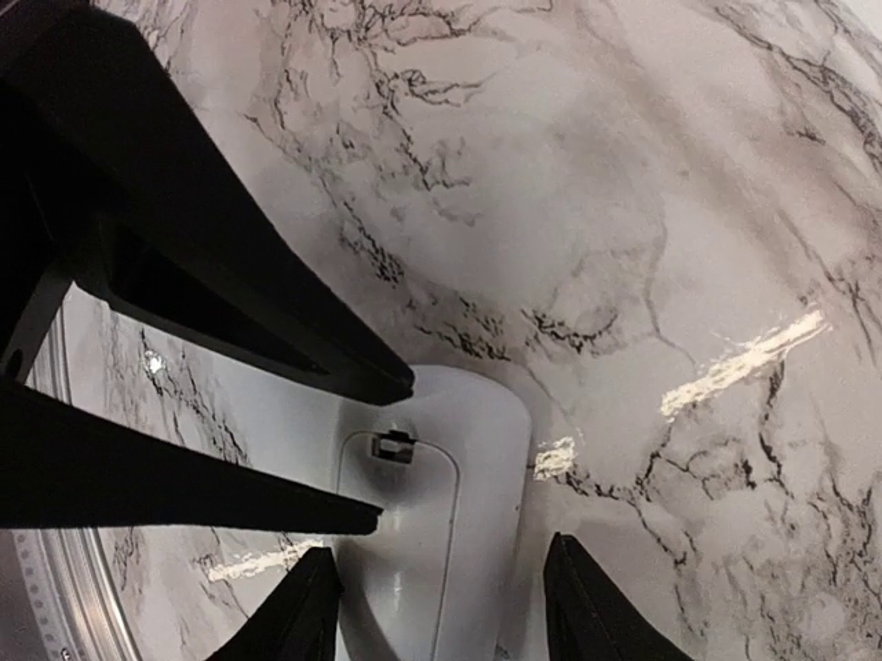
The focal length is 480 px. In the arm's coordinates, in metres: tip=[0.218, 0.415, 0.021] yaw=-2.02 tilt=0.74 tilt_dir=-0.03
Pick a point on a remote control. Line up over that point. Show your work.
Remote control: pixel (441, 456)
Going straight down, the gripper lands at: (440, 564)
Error right in the image: about 0.004 m
Error up in the image: about 0.024 m
Image right, in the arm's axes = (cos(yaw), sin(yaw)) = (cos(-2.02), sin(-2.02)) = (-0.434, -0.901)
Image up, in the arm's axes = (-sin(yaw), cos(yaw)) = (0.901, -0.434)
Move = error right * image right + error up * image up = 0.004 * (-0.434, -0.901) + 0.024 * (0.901, -0.434) = (0.020, -0.014) m
Goal = tip + move = (0.218, 0.415) + (0.020, -0.014) = (0.238, 0.401) m
Distance to move = sqrt(0.020^2 + (-0.014)^2) = 0.024 m
Already lined up (within 0.02 m)? 0.024 >= 0.02, so no
